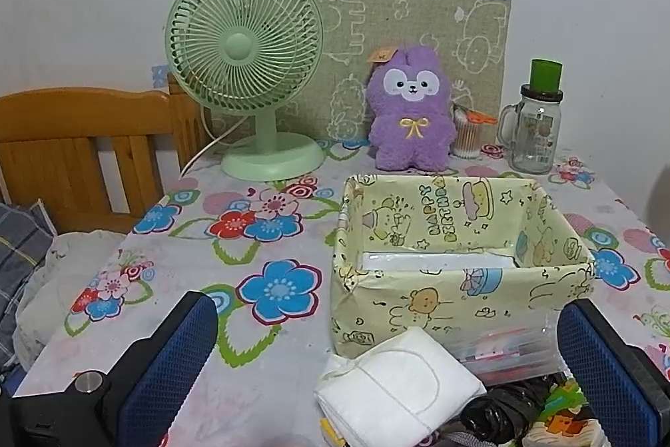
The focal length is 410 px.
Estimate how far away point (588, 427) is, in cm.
20.2
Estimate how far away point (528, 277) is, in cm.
26.9
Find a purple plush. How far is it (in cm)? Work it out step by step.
Position in the image: (408, 93)
Opposite edges: (374, 112), (450, 106)
Apparent size = √((450 - 374)² + (112 - 106)²) = 76 px
Real size ≈ 12.5 cm
Distance from the camera = focal length · real size / apparent size = 410 · 12.5 / 76 = 67.4 cm
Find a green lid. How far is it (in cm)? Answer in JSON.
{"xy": [545, 72], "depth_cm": 60.2}
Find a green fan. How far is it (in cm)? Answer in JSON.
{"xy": [246, 24], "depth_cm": 46.5}
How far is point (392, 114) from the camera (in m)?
0.641
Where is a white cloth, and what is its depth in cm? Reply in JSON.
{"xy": [386, 400], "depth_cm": 21.8}
